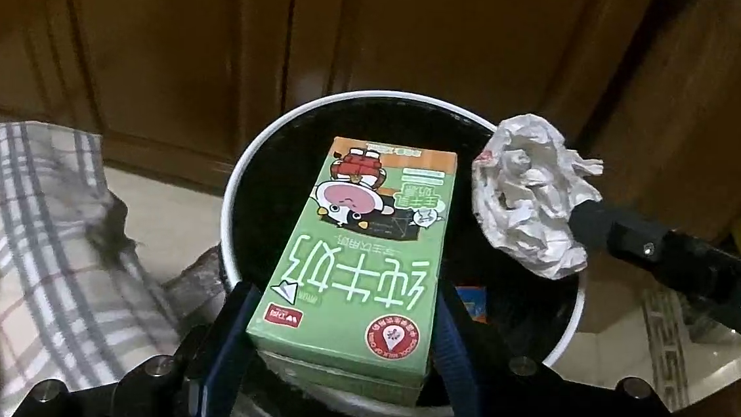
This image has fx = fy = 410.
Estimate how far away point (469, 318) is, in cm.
9.4
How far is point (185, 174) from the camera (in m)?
0.788
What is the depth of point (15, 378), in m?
0.132
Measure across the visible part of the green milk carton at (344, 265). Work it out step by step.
Actual size ≈ 4.4 cm
Endpoints: (281, 256), (437, 280)
Size in the image = sqrt((437 - 281)^2 + (280 - 256)^2) = 158 px
